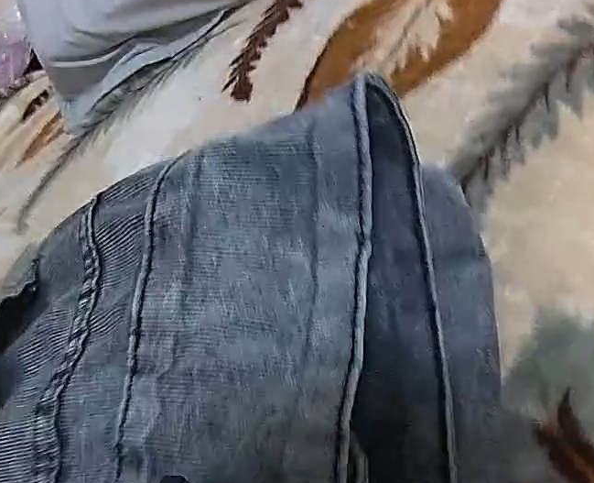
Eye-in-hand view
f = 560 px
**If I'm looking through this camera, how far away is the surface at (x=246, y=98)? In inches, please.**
14 inches.

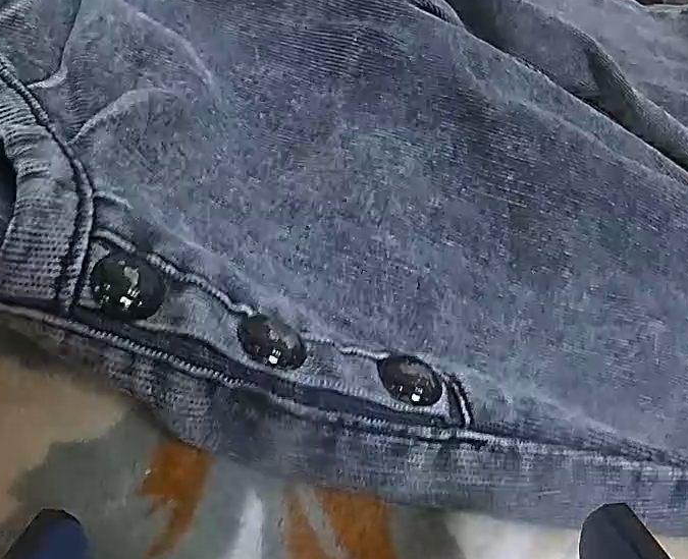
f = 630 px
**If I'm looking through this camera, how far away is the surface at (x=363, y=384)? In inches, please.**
6 inches.

